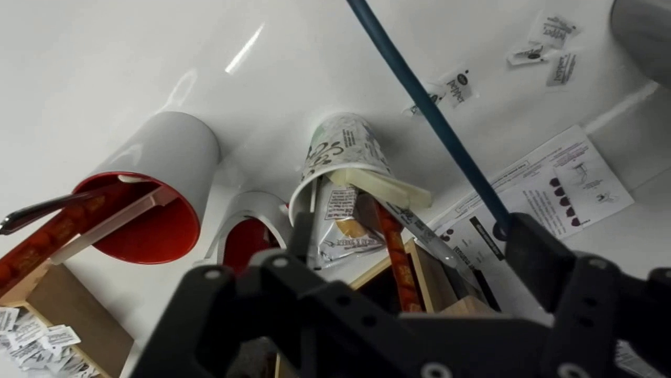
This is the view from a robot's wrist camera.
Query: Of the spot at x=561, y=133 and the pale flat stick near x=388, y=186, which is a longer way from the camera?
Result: The spot at x=561, y=133, I'd say.
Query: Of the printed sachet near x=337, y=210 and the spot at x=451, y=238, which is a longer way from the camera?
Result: The spot at x=451, y=238, I'd say.
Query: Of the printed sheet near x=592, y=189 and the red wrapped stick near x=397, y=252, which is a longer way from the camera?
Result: The printed sheet, I'd say.
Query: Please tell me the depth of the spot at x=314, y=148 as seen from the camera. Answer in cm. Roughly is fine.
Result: That's 31 cm.
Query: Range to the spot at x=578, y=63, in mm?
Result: 338 mm from the camera.
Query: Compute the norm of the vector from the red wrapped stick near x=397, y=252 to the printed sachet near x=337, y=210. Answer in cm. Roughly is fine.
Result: I get 6 cm.
